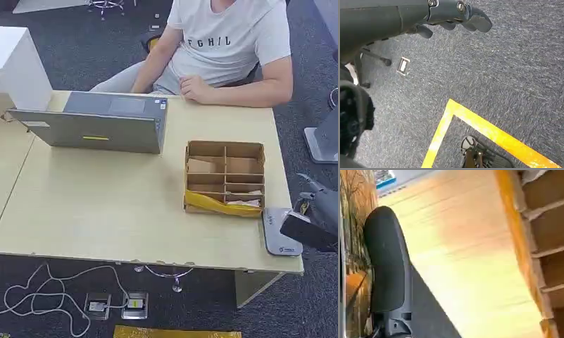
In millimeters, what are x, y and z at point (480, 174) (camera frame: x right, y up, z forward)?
(19, 59, 255)

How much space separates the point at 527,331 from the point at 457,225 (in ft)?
0.842

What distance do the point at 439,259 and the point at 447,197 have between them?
3.15 inches

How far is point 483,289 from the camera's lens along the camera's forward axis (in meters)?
0.381

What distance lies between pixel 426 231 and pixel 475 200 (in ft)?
0.167

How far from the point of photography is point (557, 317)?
266 millimetres

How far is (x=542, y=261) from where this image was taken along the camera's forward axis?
215 mm

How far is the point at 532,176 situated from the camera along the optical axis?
186 mm

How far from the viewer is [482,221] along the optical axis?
29.5 centimetres

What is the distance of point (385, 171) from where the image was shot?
0.208m

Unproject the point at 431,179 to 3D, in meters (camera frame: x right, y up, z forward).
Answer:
(-0.016, 0.057, 0.250)

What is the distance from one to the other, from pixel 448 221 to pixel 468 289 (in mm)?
115

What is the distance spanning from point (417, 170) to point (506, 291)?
0.724ft

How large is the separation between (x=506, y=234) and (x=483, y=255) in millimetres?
34

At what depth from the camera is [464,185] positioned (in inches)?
10.25

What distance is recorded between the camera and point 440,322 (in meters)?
2.076

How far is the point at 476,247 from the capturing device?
32.1cm

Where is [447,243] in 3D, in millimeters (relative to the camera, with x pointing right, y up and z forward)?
(-6, 9, 311)
